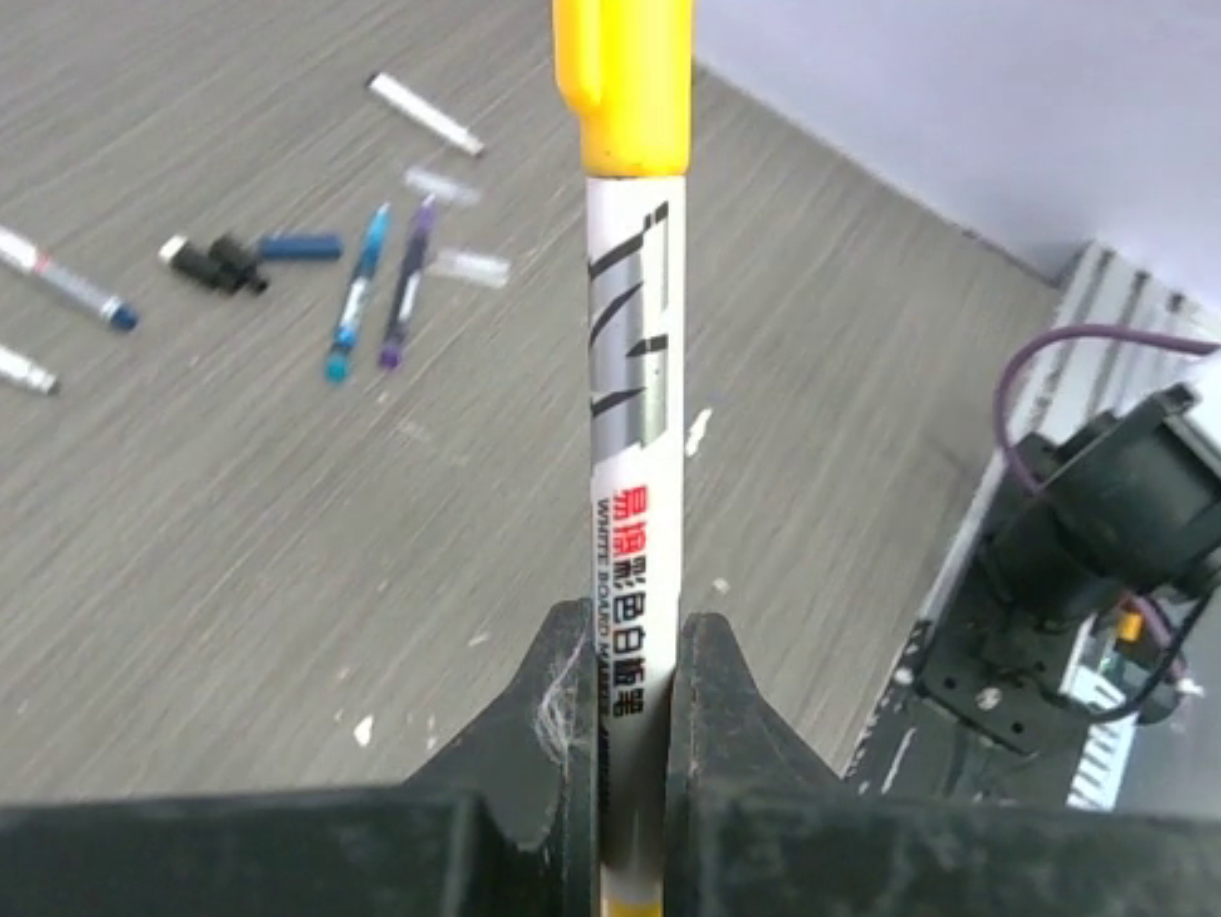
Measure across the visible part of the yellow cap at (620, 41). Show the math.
Physical size ≈ 1.3 cm
Edge pixels: (556, 41), (692, 41)
Apparent size = 692 - 556 = 136 px
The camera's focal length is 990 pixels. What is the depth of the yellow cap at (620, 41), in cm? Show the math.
Distance from the camera = focal length × physical size / apparent size = 990 × 1.3 / 136 = 9.5 cm
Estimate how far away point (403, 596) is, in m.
0.448
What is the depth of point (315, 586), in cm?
43.9
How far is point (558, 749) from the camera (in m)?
0.093
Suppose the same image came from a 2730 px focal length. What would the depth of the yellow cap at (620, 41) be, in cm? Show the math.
Distance from the camera = focal length × physical size / apparent size = 2730 × 1.3 / 136 = 26.1 cm
